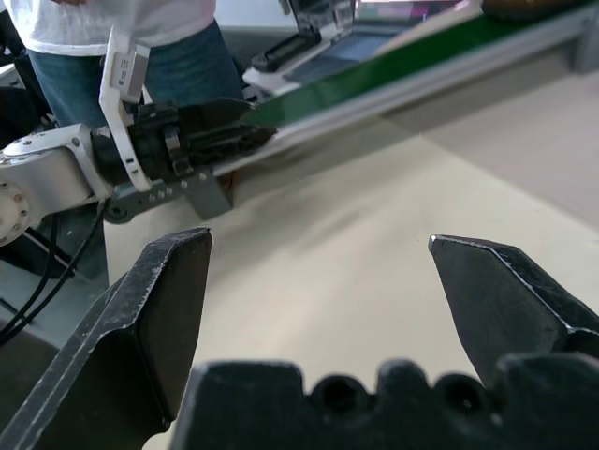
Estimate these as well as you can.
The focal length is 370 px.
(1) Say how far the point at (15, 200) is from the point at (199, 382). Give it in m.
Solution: 0.310 meters
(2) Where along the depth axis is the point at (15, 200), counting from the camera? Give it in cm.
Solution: 28.0 centimeters
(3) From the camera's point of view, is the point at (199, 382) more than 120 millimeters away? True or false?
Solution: false
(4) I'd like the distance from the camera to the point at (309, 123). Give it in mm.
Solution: 383 millimeters
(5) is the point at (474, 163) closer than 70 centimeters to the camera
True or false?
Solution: true
